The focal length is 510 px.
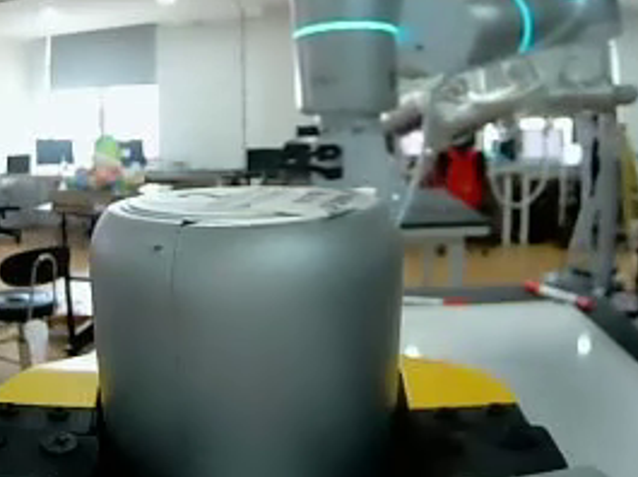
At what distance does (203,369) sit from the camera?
69 millimetres

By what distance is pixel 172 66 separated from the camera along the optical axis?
4.74 meters

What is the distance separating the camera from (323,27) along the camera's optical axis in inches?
16.55

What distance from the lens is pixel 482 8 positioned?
59.4 cm

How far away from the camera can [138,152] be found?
4842 millimetres

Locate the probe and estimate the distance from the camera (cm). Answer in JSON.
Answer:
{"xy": [246, 461], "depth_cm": 7.2}

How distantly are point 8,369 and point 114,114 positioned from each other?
3.52 metres

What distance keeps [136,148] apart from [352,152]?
4.84 meters

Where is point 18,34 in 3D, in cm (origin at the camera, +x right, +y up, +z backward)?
(-345.7, 223.3, -477.5)

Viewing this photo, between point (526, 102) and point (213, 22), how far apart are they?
3975 millimetres

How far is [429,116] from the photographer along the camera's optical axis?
167.1 centimetres

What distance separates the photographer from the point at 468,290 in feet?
2.60

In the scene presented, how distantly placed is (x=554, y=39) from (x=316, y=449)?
0.75 meters

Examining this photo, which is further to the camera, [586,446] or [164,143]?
[164,143]

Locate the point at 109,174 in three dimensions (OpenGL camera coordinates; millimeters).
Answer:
(-951, 271, -2176)

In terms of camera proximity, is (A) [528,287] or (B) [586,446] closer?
(B) [586,446]

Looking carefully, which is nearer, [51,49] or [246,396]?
[246,396]

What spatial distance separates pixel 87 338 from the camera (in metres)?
2.34
